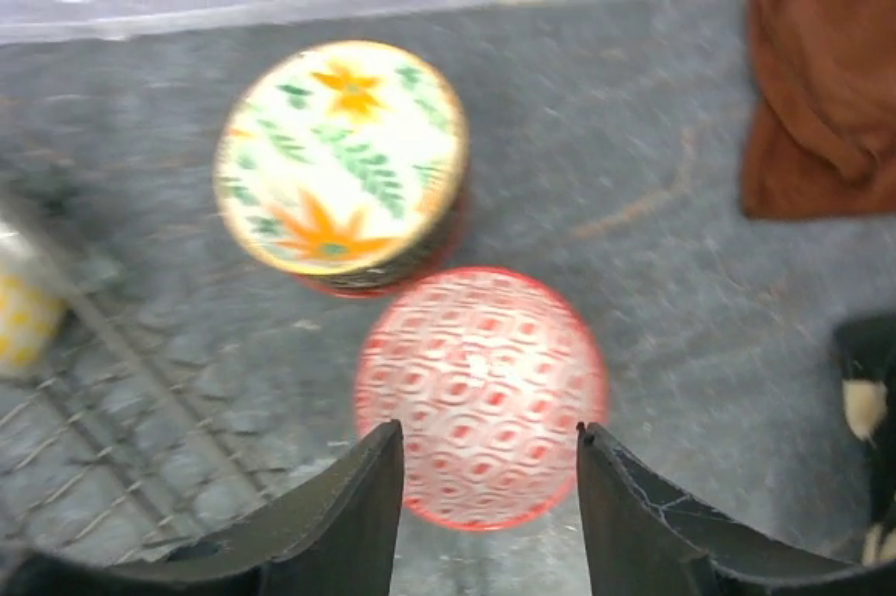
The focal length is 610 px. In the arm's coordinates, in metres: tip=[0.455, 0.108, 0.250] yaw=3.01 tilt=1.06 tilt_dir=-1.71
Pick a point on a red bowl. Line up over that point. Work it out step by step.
Red bowl: at (477, 396)
Spot straight below the gripper: (484, 460)
Gap right in the picture ≈ -0.003 m
Gap up in the picture ≈ 0.030 m
Picture right, in the arm's axes = (cos(yaw), sin(yaw)) = (cos(3.01), sin(3.01)) = (-0.991, 0.131)
Picture up, in the arm's axes = (-sin(yaw), cos(yaw)) = (-0.131, -0.991)
Move = gap right * picture right + gap up * picture up = -0.003 * (-0.991, 0.131) + 0.030 * (-0.131, -0.991) = (-0.001, -0.030) m
Target = tip + move = (0.455, 0.108) + (-0.001, -0.030) = (0.454, 0.078) m
Distance to move = sqrt((-0.001)^2 + (-0.030)^2) = 0.030 m
Lined up before moving (within 0.02 m)? 0.030 >= 0.02, so no
